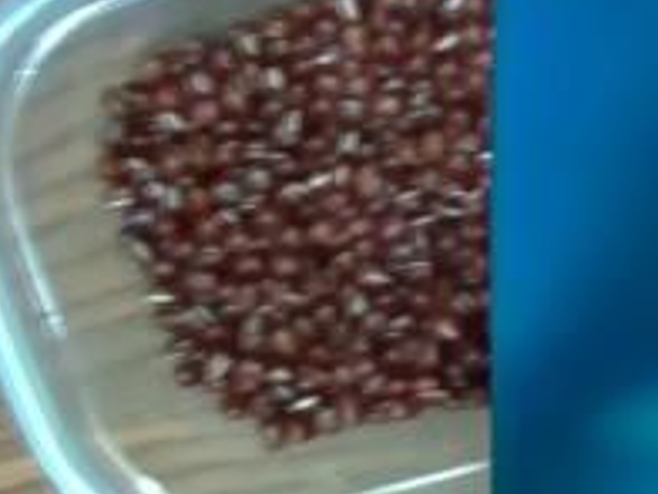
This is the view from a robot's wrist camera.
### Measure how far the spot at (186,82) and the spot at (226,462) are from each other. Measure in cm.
Around 9.8cm.

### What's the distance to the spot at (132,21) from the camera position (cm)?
Depth: 20.6cm.

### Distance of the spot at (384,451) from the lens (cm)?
The camera is 26.8cm from the spot at (384,451).

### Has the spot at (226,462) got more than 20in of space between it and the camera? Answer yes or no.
no

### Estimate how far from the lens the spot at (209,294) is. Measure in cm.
That's 23.7cm.

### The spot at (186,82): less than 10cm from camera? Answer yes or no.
no

